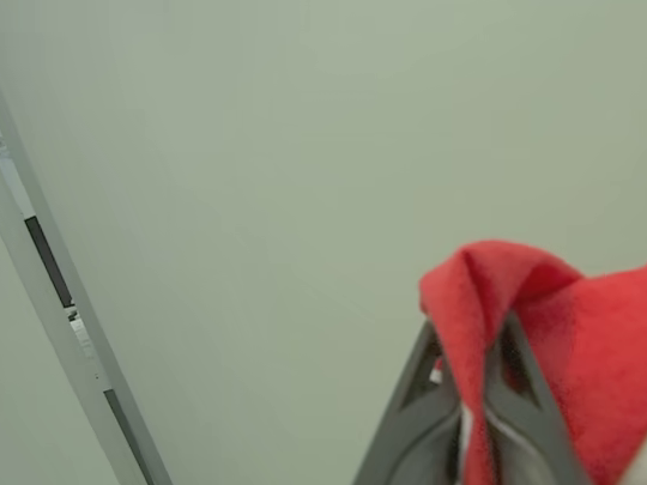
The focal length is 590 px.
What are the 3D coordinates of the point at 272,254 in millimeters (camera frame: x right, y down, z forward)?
(-60, 15, 766)

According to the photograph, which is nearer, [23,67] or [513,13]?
[513,13]

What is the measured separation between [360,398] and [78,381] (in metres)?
0.32

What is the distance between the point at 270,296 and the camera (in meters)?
0.78

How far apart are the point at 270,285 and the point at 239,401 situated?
0.18 meters

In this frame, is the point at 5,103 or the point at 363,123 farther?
the point at 5,103

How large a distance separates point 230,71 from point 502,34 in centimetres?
32.5

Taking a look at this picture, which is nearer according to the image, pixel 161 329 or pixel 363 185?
pixel 363 185

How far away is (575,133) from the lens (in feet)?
1.95

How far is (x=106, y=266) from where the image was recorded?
0.88 meters

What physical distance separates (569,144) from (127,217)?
0.58 meters

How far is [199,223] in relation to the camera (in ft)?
2.63

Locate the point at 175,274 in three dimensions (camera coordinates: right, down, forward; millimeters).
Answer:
(-190, 44, 831)

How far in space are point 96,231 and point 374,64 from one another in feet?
1.48

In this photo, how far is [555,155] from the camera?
606mm

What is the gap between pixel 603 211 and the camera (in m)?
0.59

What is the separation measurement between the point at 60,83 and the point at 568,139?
2.145ft

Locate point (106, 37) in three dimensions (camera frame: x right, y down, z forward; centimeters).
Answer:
(-26.3, -25.4, 81.7)

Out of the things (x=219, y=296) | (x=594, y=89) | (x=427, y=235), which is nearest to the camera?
(x=594, y=89)

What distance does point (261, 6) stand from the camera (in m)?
0.72

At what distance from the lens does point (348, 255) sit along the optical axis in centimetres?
72.5

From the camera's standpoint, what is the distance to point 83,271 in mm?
887

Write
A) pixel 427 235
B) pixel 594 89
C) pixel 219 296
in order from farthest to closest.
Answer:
pixel 219 296 → pixel 427 235 → pixel 594 89
